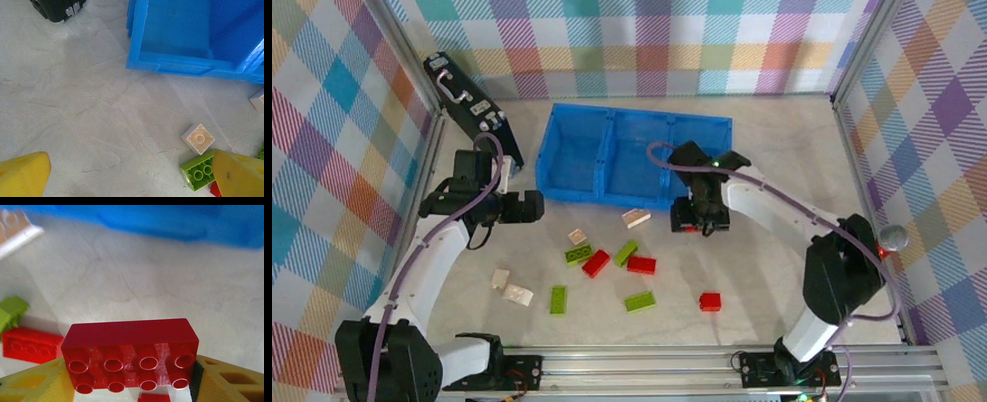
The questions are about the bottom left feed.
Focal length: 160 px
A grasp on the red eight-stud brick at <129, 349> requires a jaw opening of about 3.6 centimeters.
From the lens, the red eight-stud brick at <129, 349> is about 7.5 centimeters away.
